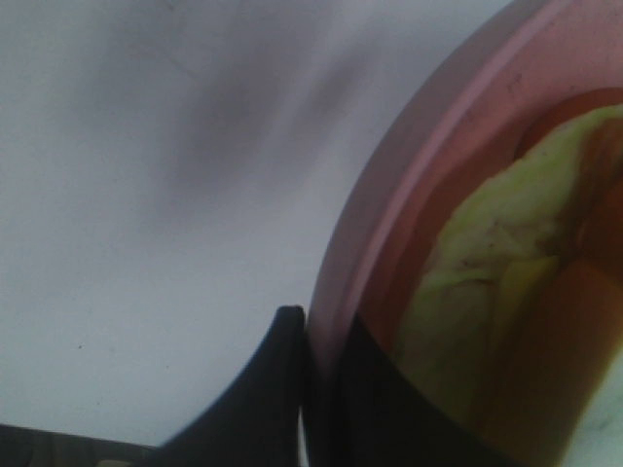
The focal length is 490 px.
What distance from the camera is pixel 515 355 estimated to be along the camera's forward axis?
11.0cm

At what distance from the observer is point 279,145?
23.5 centimetres

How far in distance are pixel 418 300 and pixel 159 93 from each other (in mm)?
142

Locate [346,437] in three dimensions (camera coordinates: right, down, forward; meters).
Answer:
(0.005, 0.035, 0.076)

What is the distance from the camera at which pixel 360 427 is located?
0.07m

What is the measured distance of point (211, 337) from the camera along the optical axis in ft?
0.80

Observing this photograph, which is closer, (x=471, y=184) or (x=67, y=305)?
(x=471, y=184)

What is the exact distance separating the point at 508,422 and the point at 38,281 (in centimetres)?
17.7

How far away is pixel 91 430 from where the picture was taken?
225mm

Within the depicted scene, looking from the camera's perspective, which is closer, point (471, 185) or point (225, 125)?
point (471, 185)

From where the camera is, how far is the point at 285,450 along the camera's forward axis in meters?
0.06

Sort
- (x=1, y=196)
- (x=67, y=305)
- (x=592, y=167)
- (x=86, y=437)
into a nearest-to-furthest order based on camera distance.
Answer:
(x=592, y=167)
(x=1, y=196)
(x=67, y=305)
(x=86, y=437)

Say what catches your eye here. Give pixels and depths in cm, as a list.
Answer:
- sandwich (487, 293): 11.5 cm
- round pink plate (428, 186): 11.0 cm

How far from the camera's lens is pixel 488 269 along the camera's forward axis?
11.4 centimetres

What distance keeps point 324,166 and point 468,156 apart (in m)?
0.14

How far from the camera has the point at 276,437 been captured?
0.217 ft

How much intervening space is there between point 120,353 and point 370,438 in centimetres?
18.5

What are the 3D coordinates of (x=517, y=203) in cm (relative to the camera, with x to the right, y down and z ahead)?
(4.8, -0.2, 11.3)
